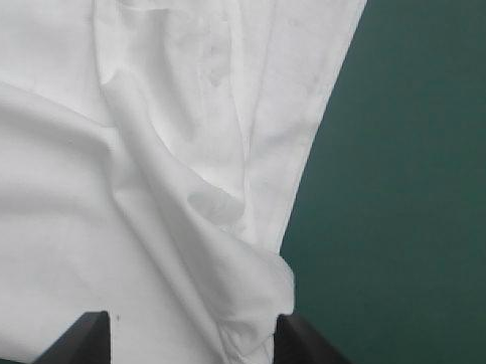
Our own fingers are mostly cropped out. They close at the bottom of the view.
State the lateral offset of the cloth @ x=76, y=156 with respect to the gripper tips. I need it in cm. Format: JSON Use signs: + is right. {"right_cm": -6.5}
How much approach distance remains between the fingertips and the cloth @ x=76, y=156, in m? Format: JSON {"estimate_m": 0.177}
